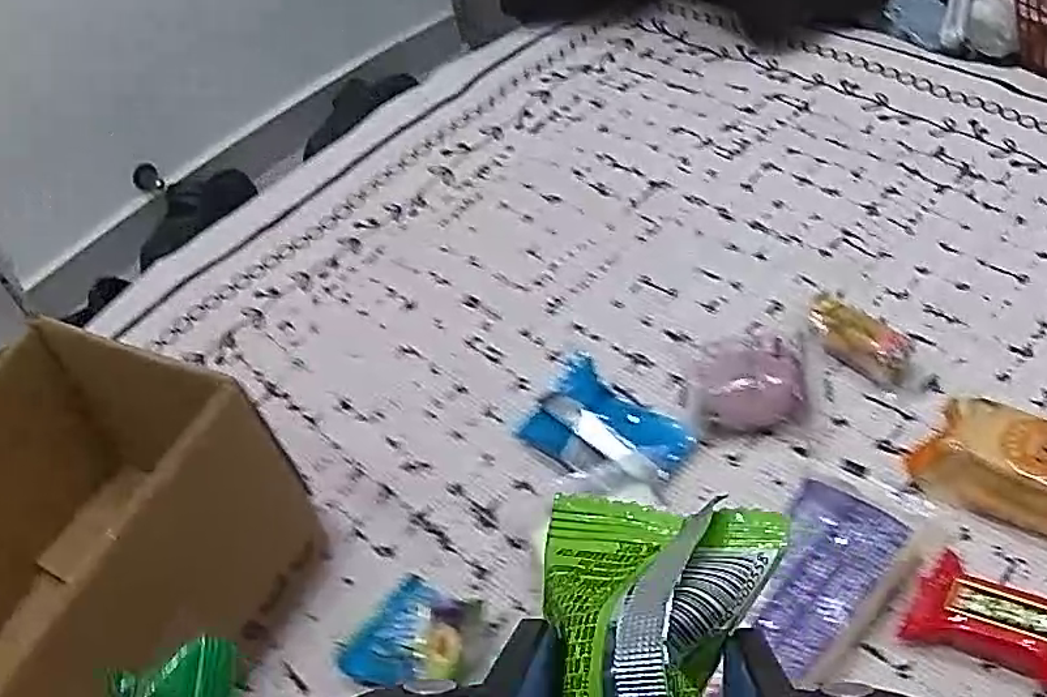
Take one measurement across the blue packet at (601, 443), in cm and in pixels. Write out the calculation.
Physical span ≈ 3.6 cm
Endpoints: (583, 470), (632, 399)
Span in pixels = √((632 − 583)² + (470 − 399)²) = 86 px
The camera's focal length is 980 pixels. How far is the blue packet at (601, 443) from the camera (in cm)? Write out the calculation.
Distance from the camera = focal length × physical span / span in pixels = 980 × 3.6 / 86 = 41.0 cm
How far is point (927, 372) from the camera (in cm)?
40.4
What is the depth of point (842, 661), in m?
0.320
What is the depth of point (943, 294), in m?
0.439
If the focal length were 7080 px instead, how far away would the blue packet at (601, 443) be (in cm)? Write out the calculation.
Distance from the camera = focal length × physical span / span in pixels = 7080 × 3.6 / 86 = 296.4 cm
